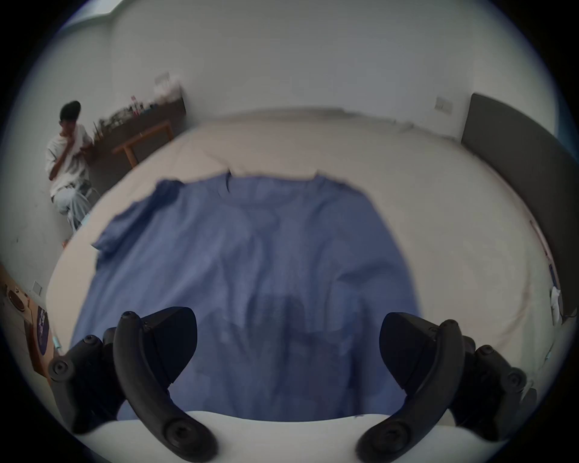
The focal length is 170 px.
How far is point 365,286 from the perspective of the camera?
0.16m

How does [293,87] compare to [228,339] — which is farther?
[293,87]

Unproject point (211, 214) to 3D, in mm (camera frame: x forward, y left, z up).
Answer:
(247, 121, 27)

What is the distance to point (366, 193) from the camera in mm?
271

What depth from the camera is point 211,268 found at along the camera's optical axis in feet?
0.60

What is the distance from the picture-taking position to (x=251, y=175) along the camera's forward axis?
0.32 meters

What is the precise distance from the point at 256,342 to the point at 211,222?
0.17 m

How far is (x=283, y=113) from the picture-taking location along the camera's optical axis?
2.684 ft

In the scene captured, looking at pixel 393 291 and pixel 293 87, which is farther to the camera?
pixel 293 87

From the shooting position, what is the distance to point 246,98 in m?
0.94

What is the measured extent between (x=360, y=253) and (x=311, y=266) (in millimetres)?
61

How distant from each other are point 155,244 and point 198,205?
9.8cm

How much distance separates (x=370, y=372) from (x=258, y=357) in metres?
0.10

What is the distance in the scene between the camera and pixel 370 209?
24.1 centimetres

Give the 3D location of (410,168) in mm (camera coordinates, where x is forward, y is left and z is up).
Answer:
(349, -309, 162)

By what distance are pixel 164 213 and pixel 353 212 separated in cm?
32.5

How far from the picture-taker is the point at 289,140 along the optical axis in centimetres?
47.3

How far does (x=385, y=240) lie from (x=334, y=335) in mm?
135

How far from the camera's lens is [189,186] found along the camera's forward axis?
317mm

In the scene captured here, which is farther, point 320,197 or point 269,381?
point 320,197

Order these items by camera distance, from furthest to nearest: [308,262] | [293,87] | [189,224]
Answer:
[293,87]
[189,224]
[308,262]

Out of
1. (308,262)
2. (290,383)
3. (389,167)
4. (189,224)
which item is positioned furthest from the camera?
(389,167)

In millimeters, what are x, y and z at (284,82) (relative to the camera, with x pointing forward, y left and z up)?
(845, 36, 979)
